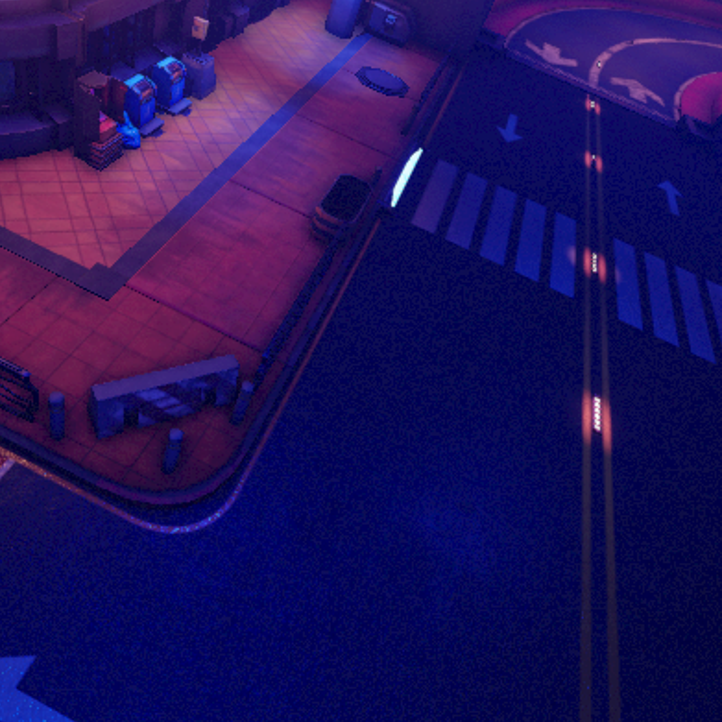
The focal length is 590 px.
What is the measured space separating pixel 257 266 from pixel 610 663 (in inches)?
391

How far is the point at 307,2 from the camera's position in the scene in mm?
25794

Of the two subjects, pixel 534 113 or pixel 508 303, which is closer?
pixel 508 303

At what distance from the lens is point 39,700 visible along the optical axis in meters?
7.05

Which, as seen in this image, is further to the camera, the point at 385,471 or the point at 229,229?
the point at 229,229

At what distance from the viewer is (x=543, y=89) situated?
28598 millimetres

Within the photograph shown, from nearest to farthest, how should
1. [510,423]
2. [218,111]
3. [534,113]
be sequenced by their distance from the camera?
[510,423]
[218,111]
[534,113]

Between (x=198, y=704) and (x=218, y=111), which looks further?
(x=218, y=111)

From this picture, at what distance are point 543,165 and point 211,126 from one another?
12.7 m

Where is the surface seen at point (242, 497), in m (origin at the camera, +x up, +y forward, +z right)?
(-2.25, 9.78, -2.02)

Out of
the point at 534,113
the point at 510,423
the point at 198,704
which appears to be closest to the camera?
the point at 198,704

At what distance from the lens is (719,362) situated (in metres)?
17.7

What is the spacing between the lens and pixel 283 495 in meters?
10.1

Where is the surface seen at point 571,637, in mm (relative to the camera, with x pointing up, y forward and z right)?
(-4509, 10468, 3359)

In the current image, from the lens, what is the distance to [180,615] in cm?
829

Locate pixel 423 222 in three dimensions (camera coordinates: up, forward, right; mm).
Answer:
(4062, 17326, 1717)

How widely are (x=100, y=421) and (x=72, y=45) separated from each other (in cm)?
876

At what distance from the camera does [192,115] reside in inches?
650

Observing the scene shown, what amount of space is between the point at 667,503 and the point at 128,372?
1125cm

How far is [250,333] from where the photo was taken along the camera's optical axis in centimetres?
1191

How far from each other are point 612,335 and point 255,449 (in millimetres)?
10864

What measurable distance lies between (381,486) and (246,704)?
4222 mm

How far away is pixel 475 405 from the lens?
43.3 ft
